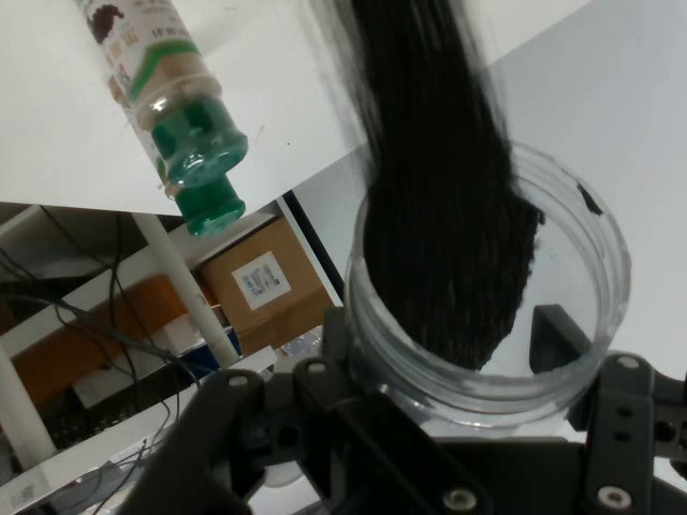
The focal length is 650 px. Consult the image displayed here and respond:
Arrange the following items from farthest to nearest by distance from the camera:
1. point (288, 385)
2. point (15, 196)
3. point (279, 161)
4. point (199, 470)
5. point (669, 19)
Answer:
point (669, 19)
point (279, 161)
point (15, 196)
point (288, 385)
point (199, 470)

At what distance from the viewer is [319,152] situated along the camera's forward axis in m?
0.750

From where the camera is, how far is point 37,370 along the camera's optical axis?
1.303 meters

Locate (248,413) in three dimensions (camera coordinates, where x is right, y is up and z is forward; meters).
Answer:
(-0.019, -0.032, 0.132)

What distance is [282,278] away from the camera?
4.543ft

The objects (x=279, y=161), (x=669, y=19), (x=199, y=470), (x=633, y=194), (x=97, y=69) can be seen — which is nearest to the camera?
(x=199, y=470)

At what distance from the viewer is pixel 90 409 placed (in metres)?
1.352

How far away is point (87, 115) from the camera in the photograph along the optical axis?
39.6 cm

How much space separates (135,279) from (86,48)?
96.2cm

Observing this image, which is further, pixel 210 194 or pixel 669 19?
pixel 669 19

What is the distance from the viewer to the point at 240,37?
40.5cm

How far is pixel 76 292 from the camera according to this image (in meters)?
1.264

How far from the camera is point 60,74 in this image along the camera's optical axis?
343 mm

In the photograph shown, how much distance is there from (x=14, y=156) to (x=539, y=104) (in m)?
0.654

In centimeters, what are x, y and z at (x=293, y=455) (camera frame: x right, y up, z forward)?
(-1.1, -4.2, 13.8)

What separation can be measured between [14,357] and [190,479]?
1.352 metres

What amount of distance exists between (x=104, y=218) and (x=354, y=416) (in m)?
1.409

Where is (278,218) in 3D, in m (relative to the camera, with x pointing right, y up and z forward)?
(-0.138, 0.081, 1.367)

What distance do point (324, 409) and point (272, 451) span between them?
0.020m

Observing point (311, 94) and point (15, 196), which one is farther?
point (311, 94)

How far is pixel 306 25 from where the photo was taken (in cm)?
43.8

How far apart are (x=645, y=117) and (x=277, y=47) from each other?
559 millimetres

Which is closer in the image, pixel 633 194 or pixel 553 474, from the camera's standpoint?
pixel 553 474
